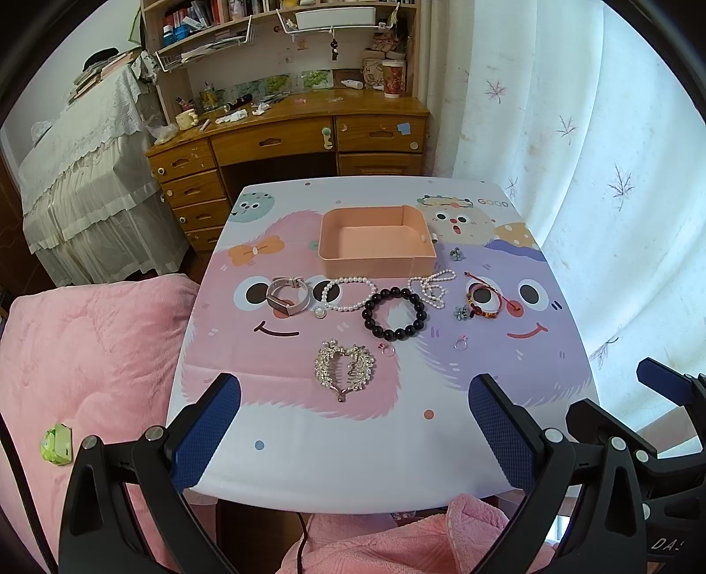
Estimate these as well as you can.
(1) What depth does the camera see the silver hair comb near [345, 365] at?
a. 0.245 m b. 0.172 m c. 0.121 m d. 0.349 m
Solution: d. 0.349 m
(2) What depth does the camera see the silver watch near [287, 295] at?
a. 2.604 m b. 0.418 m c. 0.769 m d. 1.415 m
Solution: b. 0.418 m
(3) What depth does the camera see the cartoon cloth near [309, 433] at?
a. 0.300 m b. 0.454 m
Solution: a. 0.300 m
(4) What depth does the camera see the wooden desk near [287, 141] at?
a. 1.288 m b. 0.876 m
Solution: b. 0.876 m
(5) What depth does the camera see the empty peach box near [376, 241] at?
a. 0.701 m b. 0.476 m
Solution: b. 0.476 m
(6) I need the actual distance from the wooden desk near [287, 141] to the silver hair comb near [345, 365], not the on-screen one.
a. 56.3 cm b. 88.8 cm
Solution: b. 88.8 cm
